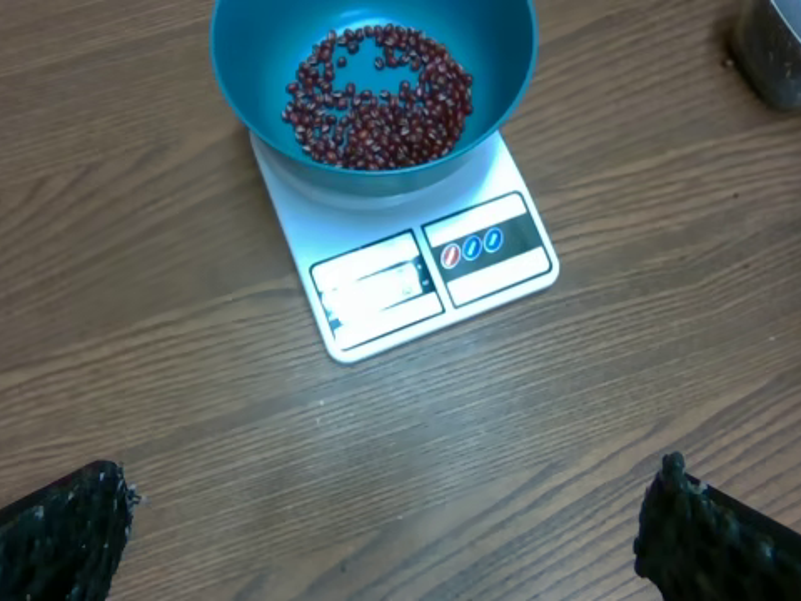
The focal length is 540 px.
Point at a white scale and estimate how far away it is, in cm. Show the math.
Pixel: (416, 259)
Endpoints: (292, 253), (518, 170)
Apparent span = √((518 - 292)² + (253 - 170)²) = 241 px
Physical span ≈ 15.1 cm
Depth = focal length · physical span / apparent span = 540 · 15.1 / 241 = 33.8 cm
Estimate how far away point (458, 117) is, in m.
0.329
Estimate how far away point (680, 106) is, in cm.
38.6
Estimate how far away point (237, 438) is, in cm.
31.9
